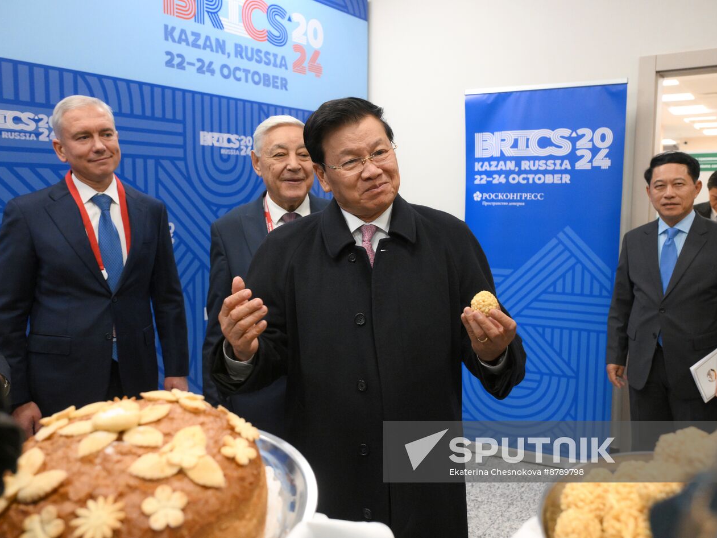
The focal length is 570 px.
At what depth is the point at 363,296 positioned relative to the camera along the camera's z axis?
1.53m

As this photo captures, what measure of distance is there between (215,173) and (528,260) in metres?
2.22

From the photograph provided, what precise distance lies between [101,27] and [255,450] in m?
2.85

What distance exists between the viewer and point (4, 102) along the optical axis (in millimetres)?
2463

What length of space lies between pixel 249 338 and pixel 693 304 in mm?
2641

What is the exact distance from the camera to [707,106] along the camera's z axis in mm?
10958

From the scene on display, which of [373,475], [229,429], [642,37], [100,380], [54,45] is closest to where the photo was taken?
[229,429]

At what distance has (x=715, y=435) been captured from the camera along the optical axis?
1.47 feet

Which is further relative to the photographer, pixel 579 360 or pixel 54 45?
pixel 579 360

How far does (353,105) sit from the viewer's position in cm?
163

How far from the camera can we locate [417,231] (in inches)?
63.8

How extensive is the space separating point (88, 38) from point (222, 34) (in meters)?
0.90

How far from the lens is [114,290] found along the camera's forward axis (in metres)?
2.25

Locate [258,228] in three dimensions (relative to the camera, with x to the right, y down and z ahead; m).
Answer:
(-0.41, -0.17, 2.34)

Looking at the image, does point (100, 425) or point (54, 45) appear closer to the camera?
point (100, 425)

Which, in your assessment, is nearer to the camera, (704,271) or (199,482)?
(199,482)

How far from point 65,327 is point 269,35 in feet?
8.18

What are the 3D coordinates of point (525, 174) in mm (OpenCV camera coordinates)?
(1167, -659, 3988)

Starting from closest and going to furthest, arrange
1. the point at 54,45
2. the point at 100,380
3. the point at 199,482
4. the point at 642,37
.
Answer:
the point at 199,482, the point at 100,380, the point at 54,45, the point at 642,37

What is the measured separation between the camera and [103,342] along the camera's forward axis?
7.24ft

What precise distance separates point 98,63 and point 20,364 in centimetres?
155

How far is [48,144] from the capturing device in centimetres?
264

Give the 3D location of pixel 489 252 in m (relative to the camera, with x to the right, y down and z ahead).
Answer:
(0.96, -0.12, 4.15)
